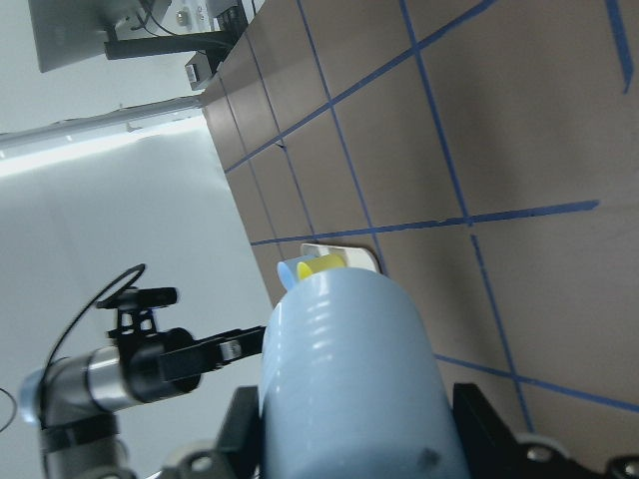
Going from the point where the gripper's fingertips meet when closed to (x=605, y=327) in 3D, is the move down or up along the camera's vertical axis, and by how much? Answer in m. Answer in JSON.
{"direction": "down", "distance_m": 0.040}

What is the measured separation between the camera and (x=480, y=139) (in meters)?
0.571

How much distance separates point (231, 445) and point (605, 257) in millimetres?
488

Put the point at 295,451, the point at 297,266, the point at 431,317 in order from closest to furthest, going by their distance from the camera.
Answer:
the point at 295,451
the point at 431,317
the point at 297,266

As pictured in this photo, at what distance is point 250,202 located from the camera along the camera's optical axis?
1359 mm

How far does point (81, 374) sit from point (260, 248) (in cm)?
95.2

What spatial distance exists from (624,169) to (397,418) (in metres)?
0.438

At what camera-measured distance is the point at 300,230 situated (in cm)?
112.1

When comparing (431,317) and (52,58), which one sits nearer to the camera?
(431,317)

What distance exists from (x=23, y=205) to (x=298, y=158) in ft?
4.405

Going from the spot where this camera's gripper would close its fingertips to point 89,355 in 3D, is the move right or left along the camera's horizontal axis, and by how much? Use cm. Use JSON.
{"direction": "left", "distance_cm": 26.1}

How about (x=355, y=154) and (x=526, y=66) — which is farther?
(x=355, y=154)

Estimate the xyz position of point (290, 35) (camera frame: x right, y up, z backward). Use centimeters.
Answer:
(-5.9, 38.2, -86.8)

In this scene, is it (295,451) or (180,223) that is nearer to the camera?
(295,451)

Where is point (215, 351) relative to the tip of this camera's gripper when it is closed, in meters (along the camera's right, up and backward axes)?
(-0.115, -0.051, -0.290)

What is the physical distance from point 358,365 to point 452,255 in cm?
59.1

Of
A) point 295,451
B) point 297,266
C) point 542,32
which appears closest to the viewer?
point 295,451

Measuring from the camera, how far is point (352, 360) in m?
0.128

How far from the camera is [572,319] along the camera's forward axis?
54.4 cm

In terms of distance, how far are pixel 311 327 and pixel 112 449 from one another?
1.538ft

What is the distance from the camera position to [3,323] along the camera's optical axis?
1.759 metres

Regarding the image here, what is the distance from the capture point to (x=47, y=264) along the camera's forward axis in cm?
182.7

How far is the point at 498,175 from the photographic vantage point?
567 millimetres

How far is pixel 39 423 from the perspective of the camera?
48.3 cm

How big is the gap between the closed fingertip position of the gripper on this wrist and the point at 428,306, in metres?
0.648

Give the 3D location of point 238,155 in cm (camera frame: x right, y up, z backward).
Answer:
(-23.6, 23.9, -131.1)

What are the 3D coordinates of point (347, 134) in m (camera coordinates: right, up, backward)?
(0.046, 0.185, -0.814)
